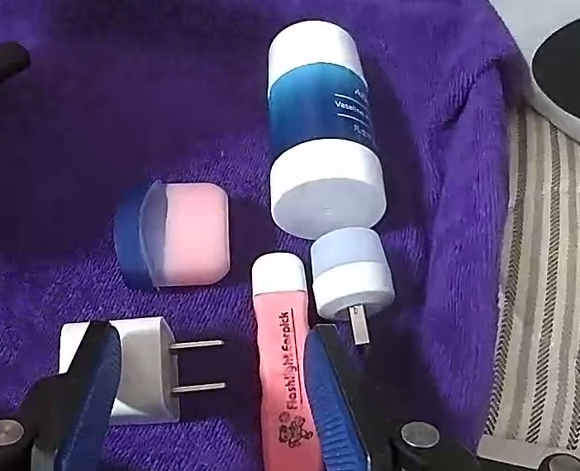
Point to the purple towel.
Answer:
column 202, row 75
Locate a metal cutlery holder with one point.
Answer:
Not in frame.
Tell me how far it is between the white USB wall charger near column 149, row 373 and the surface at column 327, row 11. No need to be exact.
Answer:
About 15 cm.
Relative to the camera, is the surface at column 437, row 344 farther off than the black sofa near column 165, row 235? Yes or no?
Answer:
No black sofa in this image.
